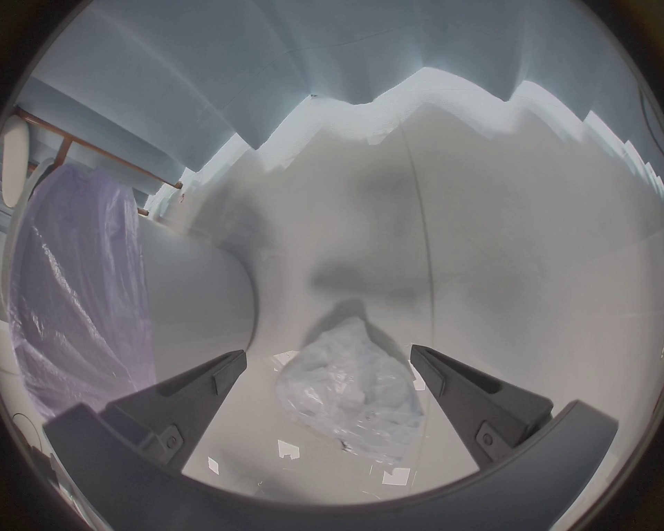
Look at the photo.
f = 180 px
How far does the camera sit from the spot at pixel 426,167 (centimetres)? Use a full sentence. The z-distance from the camera to the spot at pixel 426,167 is 19 centimetres.
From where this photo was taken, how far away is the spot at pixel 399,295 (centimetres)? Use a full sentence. The distance between the lens and the spot at pixel 399,295 is 18 centimetres.
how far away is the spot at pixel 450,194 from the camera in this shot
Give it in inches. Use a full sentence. The spot at pixel 450,194 lies at roughly 7 inches from the camera.
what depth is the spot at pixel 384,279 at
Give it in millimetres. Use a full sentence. The range from the camera to the spot at pixel 384,279 is 183 millimetres.
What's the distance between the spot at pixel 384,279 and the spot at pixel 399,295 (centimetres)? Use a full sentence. The straight-line distance between the spot at pixel 384,279 and the spot at pixel 399,295 is 2 centimetres.
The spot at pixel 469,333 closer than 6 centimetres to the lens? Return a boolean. false
